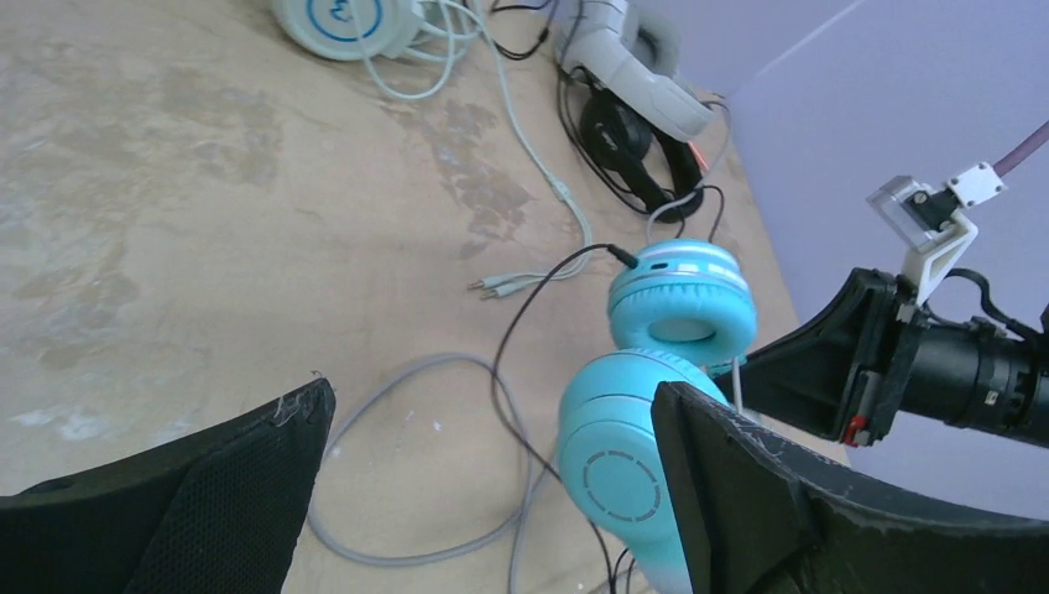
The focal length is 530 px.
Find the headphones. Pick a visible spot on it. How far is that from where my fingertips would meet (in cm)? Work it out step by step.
Where the fingertips would meet: at (504, 392), depth ≈ 14.8 cm
Headphones: at (683, 312), depth ≈ 27.6 cm
Ahead = object depth - fingertip depth = 27.6 - 14.8 = 12.8 cm
Right of the fingertips ≈ 8.6 cm
Down from the fingertips ≈ -2.0 cm
Distance = √(ahead² + right² + down²) = √(12.8² + 8.6² + (-2.0)²) = 15.5 cm
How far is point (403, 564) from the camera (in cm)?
32.6
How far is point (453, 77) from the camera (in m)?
0.507
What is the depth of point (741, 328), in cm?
28.1
